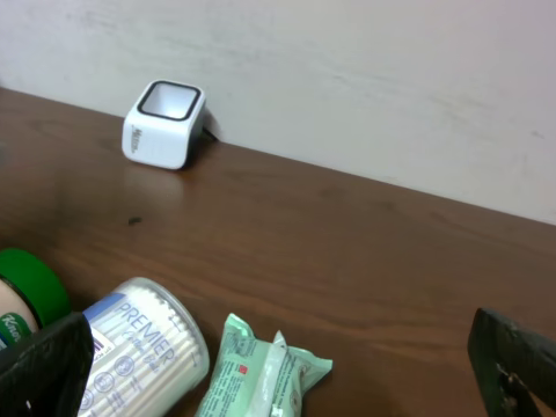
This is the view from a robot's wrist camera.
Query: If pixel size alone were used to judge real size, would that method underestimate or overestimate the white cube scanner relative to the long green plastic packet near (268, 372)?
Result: underestimate
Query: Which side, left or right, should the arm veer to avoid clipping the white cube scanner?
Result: right
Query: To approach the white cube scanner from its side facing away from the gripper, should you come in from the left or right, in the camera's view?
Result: left
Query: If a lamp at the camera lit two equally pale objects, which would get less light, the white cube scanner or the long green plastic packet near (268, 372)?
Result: the white cube scanner
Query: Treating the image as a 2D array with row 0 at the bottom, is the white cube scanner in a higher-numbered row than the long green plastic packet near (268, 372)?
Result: yes
